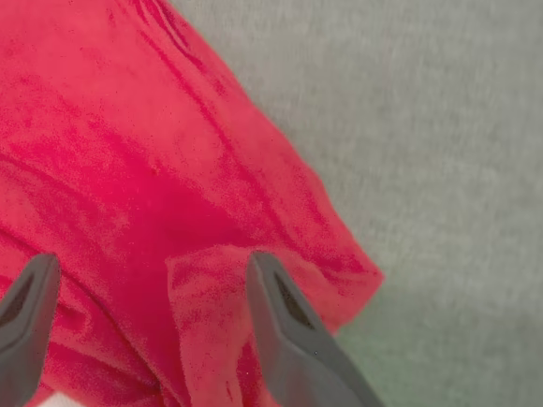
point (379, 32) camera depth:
7.6 in
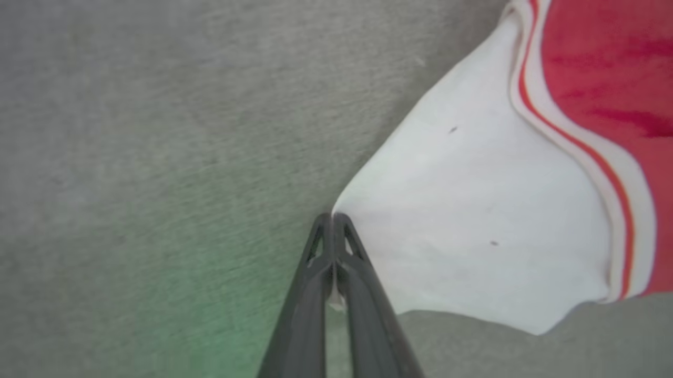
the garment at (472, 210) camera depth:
4.2 in
